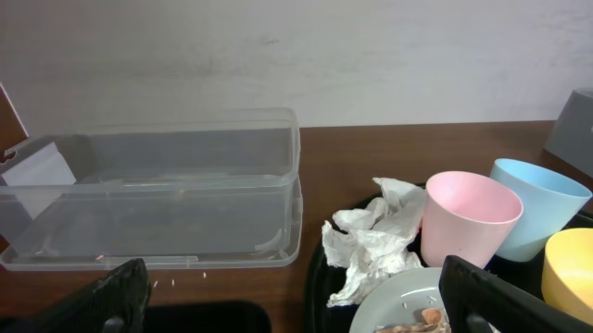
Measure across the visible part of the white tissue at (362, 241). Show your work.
Real size ≈ 8.8 cm
Opposite edges: (322, 245), (413, 238)
Size in pixels = sqrt((413 - 322)^2 + (245 - 238)^2) = 91 px
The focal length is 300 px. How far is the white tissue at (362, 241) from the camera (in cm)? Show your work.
Distance = focal length * real size / size in pixels = 300 * 8.8 / 91 = 29.0 cm
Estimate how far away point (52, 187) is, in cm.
27.0
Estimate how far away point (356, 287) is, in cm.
26.8
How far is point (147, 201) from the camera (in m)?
0.274
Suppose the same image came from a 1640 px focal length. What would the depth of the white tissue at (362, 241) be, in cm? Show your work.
Distance = focal length * real size / size in pixels = 1640 * 8.8 / 91 = 158.6 cm
